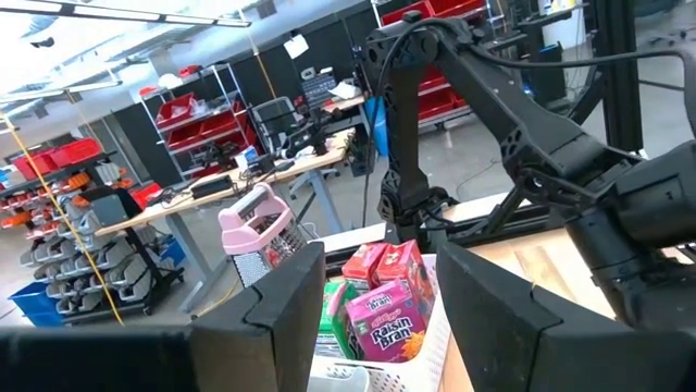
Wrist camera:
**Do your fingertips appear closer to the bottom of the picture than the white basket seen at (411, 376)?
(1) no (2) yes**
(1) no

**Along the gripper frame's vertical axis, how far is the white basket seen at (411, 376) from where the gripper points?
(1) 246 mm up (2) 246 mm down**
(2) 246 mm down

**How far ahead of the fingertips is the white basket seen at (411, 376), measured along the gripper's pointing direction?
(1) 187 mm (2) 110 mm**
(1) 187 mm

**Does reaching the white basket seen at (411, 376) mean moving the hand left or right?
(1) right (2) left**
(1) right

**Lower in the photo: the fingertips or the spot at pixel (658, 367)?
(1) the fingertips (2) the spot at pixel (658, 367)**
(2) the spot at pixel (658, 367)

